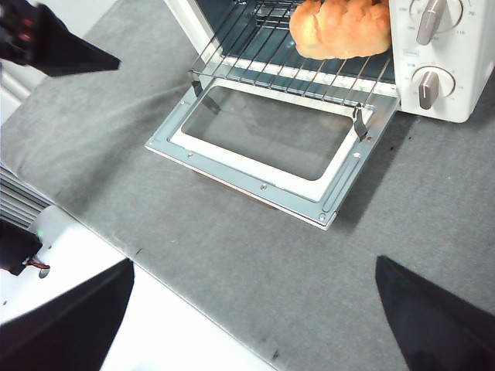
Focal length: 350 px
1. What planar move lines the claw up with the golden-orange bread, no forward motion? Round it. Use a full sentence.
Before approaching the golden-orange bread, the arm must first move 8 cm right and 9 cm up.
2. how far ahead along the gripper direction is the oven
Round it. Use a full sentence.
The approach depth from the fingertips to the oven is about 36 cm.
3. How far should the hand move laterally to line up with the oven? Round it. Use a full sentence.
The side offset from the fingertips to the oven works out to 3 cm right.
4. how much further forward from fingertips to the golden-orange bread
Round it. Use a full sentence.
Moving straight along its axis, the tool tip reaches the level of the golden-orange bread after 27 cm.
